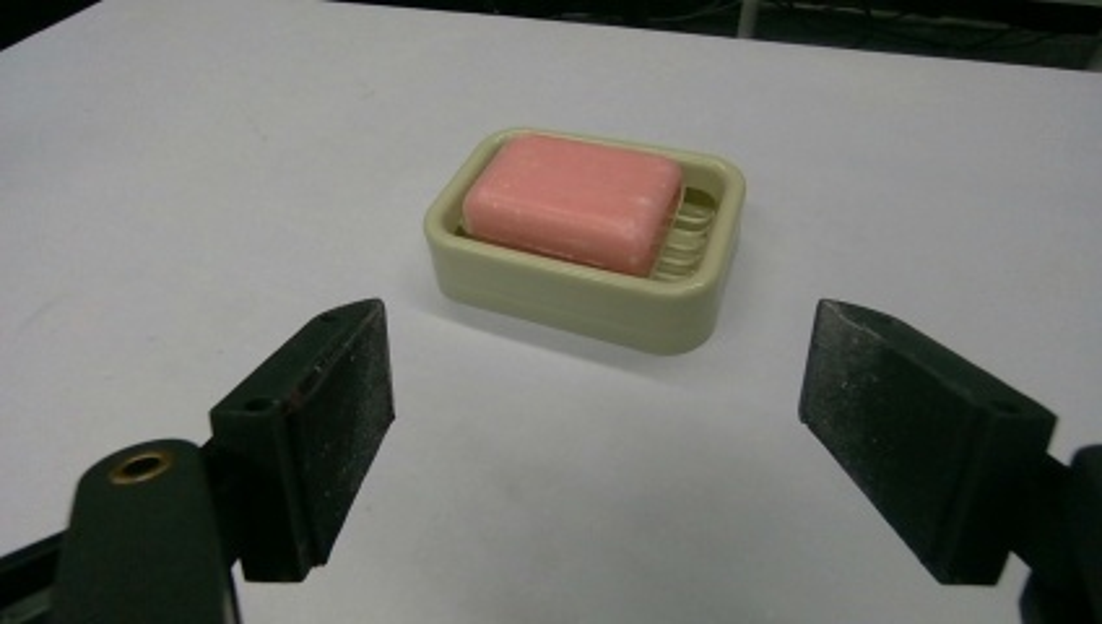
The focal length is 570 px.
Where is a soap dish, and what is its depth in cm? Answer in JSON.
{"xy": [653, 313], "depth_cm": 20.4}
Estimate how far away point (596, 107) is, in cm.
33.3
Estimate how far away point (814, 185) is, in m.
0.271
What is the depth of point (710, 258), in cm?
20.4
